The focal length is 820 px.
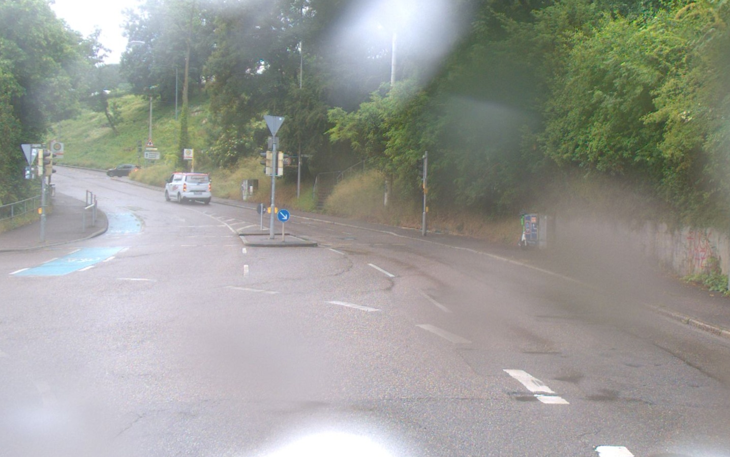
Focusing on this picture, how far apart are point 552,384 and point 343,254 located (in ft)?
55.6

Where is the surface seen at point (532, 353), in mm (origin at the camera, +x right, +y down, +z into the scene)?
(1912, 1360, 9277)

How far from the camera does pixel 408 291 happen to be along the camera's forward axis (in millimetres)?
15565

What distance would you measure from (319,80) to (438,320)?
41.7 m

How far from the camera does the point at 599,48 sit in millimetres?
19547

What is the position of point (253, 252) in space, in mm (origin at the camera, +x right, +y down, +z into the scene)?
(-3371, 683, 25213)

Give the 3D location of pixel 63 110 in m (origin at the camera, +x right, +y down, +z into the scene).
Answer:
(-15.93, -5.96, 44.53)

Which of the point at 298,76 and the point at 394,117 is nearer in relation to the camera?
the point at 394,117

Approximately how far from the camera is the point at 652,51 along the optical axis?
704 inches

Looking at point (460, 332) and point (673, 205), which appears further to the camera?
point (673, 205)

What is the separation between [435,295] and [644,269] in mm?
6732

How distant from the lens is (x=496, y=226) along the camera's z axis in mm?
31472

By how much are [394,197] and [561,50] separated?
1969cm

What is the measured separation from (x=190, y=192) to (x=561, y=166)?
34.1 metres

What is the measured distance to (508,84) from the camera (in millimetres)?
24862

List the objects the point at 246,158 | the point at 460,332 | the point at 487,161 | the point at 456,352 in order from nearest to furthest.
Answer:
the point at 456,352 → the point at 460,332 → the point at 487,161 → the point at 246,158

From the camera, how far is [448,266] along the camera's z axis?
69.6 feet

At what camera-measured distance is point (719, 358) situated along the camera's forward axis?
9.20 meters

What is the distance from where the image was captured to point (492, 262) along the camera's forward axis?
22.6 metres

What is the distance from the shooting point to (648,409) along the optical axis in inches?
263

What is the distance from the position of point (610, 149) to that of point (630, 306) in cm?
662

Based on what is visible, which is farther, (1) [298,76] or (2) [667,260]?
(1) [298,76]

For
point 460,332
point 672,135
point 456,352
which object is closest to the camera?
point 456,352
